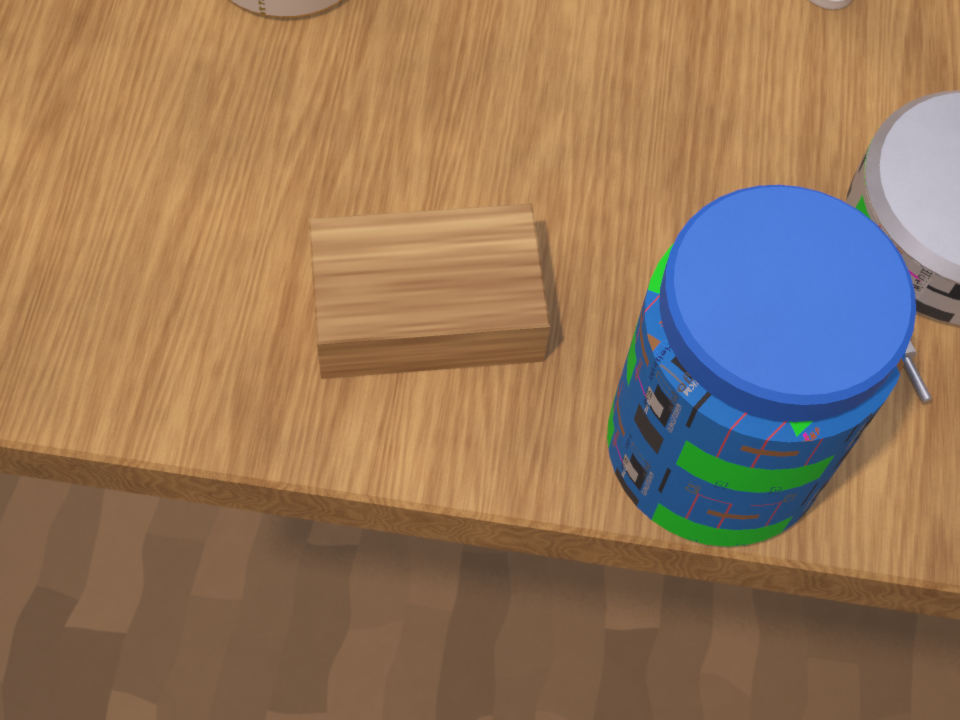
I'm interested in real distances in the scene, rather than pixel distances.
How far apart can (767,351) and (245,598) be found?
3.588ft

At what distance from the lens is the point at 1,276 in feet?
1.695

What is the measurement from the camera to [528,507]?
0.486 metres

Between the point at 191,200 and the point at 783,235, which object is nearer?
the point at 783,235

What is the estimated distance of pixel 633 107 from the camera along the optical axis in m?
0.563

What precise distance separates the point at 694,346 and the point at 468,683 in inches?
41.17

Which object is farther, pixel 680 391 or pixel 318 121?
pixel 318 121

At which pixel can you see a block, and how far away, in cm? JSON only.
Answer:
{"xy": [428, 290], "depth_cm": 49.0}

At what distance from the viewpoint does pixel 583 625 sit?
1.416 m

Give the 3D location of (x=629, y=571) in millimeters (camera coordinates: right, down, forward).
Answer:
(149, 211, 1443)

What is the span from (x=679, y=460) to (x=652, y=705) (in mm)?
1003

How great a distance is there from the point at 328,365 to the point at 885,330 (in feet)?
0.629

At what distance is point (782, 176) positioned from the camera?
55.1 centimetres

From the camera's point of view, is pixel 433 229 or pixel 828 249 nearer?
pixel 828 249

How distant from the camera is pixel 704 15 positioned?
0.585 metres

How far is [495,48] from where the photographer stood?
1.878ft

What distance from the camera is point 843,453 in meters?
0.428

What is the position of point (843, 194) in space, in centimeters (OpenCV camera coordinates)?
(13.8, -6.3, 54.9)
